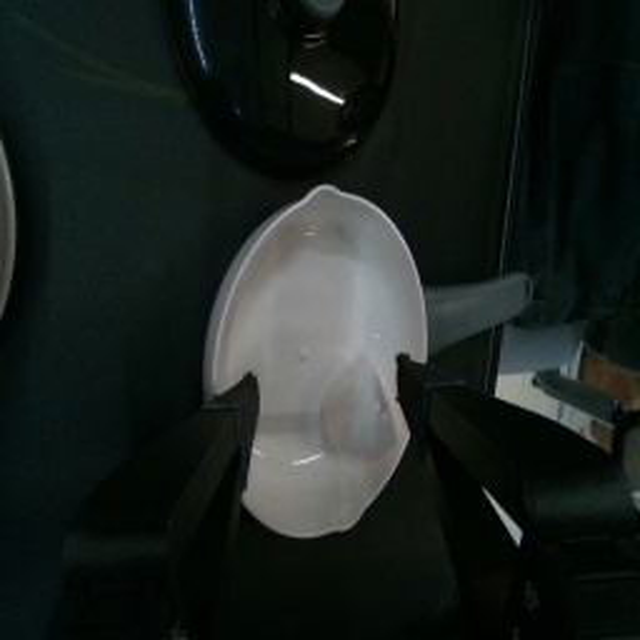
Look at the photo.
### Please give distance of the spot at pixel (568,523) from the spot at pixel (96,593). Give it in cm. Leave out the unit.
8.6

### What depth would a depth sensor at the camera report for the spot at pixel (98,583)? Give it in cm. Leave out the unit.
6.8

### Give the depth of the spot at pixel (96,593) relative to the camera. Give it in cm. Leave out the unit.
6.8

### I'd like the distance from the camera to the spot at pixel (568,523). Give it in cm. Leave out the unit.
7.2

